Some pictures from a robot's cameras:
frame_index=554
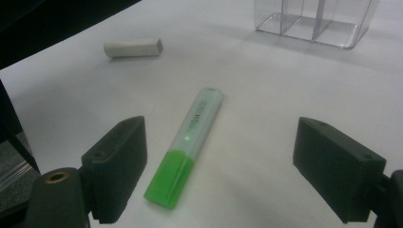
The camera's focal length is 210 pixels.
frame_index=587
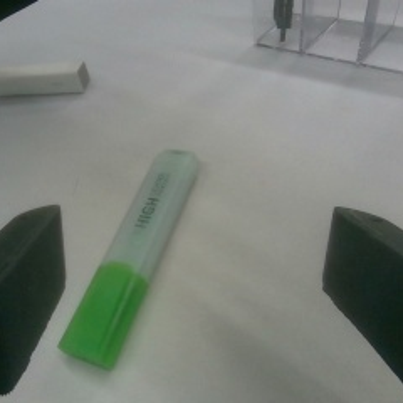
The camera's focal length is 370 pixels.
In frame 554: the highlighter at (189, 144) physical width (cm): 2.3
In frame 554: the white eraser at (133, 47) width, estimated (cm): 2.3
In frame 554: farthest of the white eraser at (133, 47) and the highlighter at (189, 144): white eraser
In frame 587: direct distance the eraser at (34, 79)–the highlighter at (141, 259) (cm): 20.7
